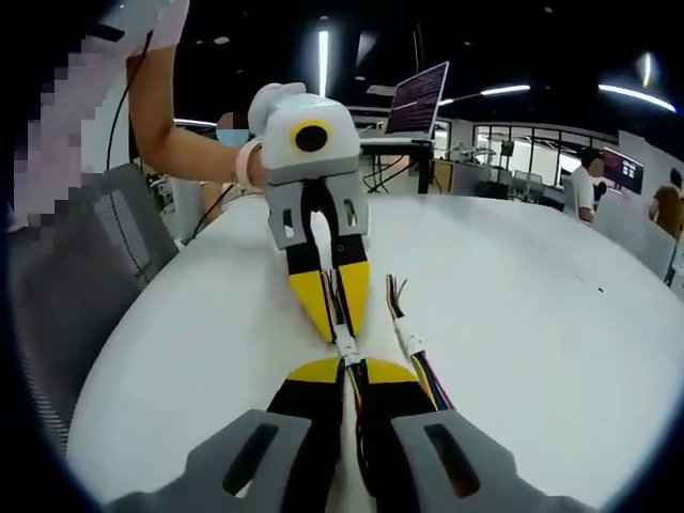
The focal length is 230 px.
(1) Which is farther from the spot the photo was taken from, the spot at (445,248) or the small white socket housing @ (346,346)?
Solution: My answer is the spot at (445,248).
